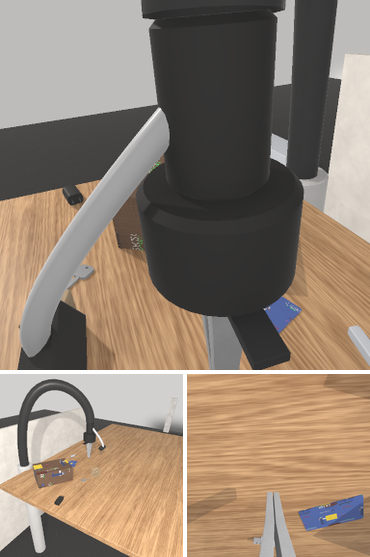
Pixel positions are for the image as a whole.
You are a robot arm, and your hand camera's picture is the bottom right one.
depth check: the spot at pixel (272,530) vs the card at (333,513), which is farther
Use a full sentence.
Comparing how far the spot at pixel (272,530) and the card at (333,513) are from the camera, the farther is the card at (333,513).

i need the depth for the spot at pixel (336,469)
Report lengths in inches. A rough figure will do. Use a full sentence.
From the lens, the spot at pixel (336,469) is about 6 inches away.

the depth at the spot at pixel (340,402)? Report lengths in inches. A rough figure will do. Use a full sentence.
The distance between the lens and the spot at pixel (340,402) is 4 inches.

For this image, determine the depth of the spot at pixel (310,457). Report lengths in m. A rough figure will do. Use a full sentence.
The spot at pixel (310,457) lies at roughly 0.14 meters from the camera.

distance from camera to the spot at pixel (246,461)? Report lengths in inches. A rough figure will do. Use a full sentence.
The spot at pixel (246,461) lies at roughly 5 inches from the camera.

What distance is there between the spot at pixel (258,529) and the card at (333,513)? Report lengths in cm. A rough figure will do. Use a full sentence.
From the spot at pixel (258,529) to the card at (333,513) it is 12 centimeters.

